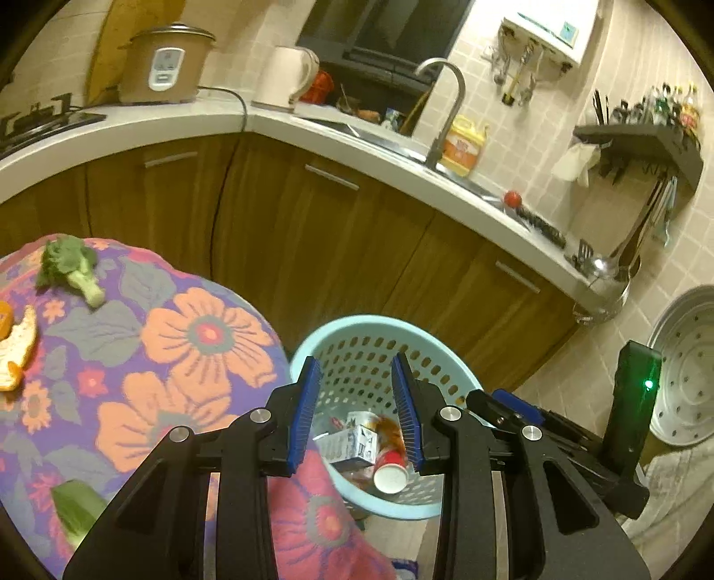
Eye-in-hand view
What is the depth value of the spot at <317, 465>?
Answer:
about 0.160 m
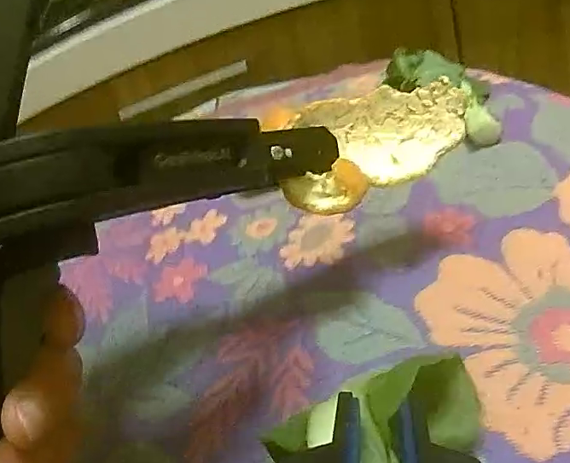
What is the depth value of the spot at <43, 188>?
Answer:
about 0.103 m
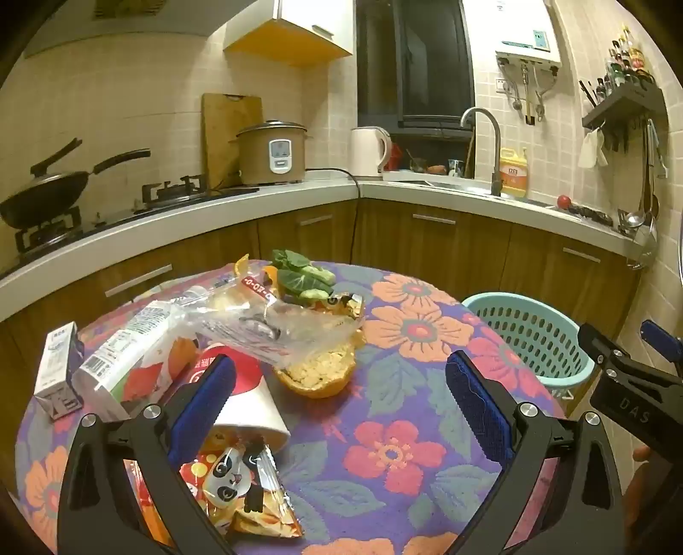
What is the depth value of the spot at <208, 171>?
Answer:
about 0.895 m
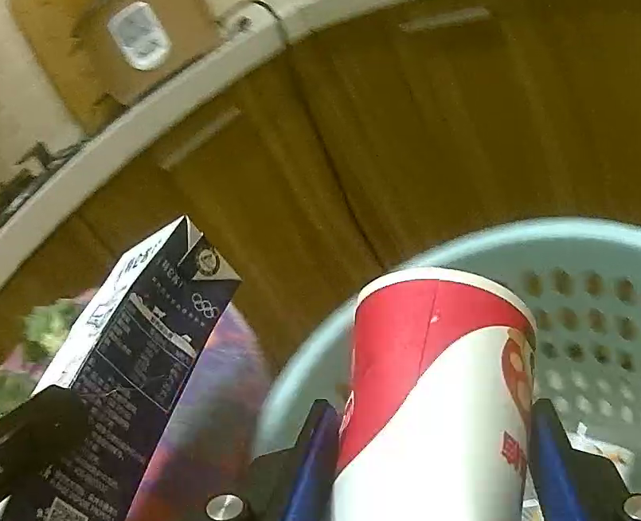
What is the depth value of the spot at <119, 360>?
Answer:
about 0.154 m
